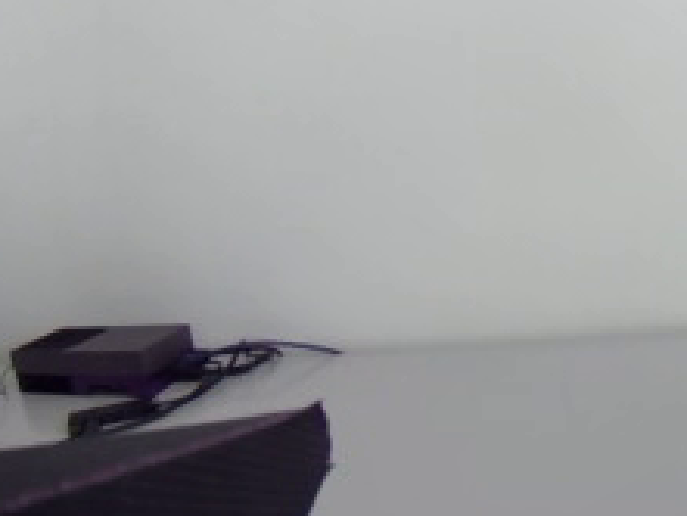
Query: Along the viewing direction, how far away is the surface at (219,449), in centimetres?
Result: approximately 8.2 cm
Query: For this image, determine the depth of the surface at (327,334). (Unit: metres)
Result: approximately 0.873 m
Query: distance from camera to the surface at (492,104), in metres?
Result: approximately 0.748 m
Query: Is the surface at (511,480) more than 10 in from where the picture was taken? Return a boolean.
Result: true
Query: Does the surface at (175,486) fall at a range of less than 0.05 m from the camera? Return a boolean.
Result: false
